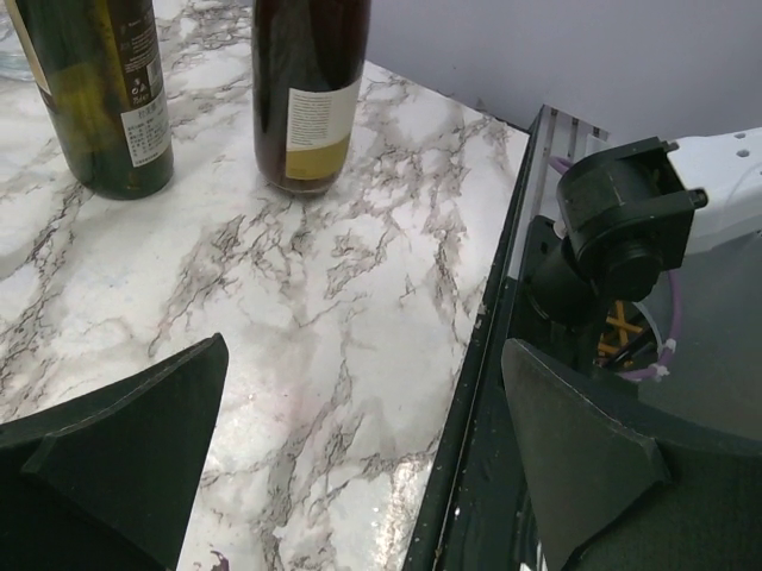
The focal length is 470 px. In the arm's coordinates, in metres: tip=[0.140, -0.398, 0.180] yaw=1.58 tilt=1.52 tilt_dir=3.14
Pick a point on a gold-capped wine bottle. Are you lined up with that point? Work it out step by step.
Gold-capped wine bottle: at (91, 50)
Spot straight below the gripper: (303, 485)
Error right in the image ≈ -0.154 m
Error up in the image ≈ 0.189 m
Image right, in the arm's axes = (cos(yaw), sin(yaw)) = (cos(1.58), sin(1.58)) = (-0.009, 1.000)
Image up, in the arm's axes = (-sin(yaw), cos(yaw)) = (-1.000, -0.009)
Move = error right × image right + error up × image up = -0.154 × (-0.009, 1.000) + 0.189 × (-1.000, -0.009) = (-0.188, -0.156) m
New position = tip + move = (0.140, -0.398) + (-0.188, -0.156) = (-0.048, -0.554) m
Distance to move = √((-0.188)² + (-0.156)²) = 0.244 m
Lined up (within 0.02 m)? 0.244 ≥ 0.02, so no
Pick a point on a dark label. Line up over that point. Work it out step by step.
Dark label: at (133, 24)
Spot straight below the gripper: (303, 485)
Error right in the image ≈ -0.134 m
Error up in the image ≈ 0.205 m
Image right, in the arm's axes = (cos(yaw), sin(yaw)) = (cos(1.58), sin(1.58)) = (-0.009, 1.000)
Image up, in the arm's axes = (-sin(yaw), cos(yaw)) = (-1.000, -0.009)
Move = error right × image right + error up × image up = -0.134 × (-0.009, 1.000) + 0.205 × (-1.000, -0.009) = (-0.204, -0.136) m
New position = tip + move = (0.140, -0.398) + (-0.204, -0.136) = (-0.064, -0.534) m
Distance to move = √((-0.204)² + (-0.136)²) = 0.245 m
Lined up to begin with (within 0.02 m)? 0.245 ≥ 0.02, so no
